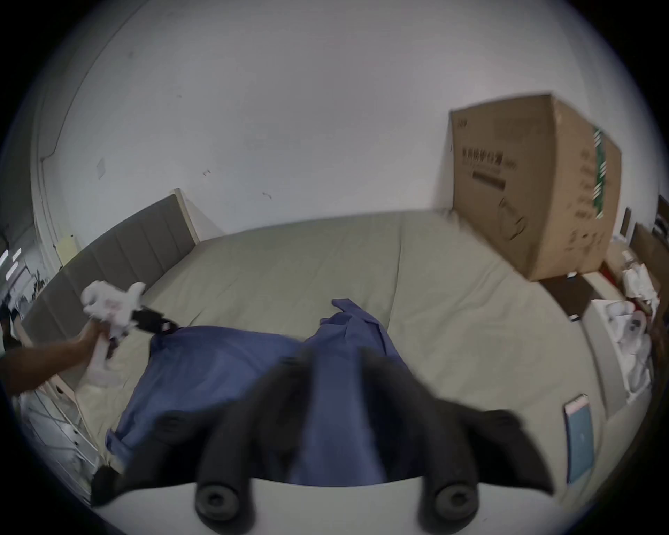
The depth of point (370, 232) is 29 inches.
Of point (384, 246) and point (477, 309), the camera is closer to point (477, 309).
Comparing how far point (275, 145) and point (216, 277) are from the camera, the nearer is point (216, 277).
The camera sees point (312, 273) at a depth of 22 inches.
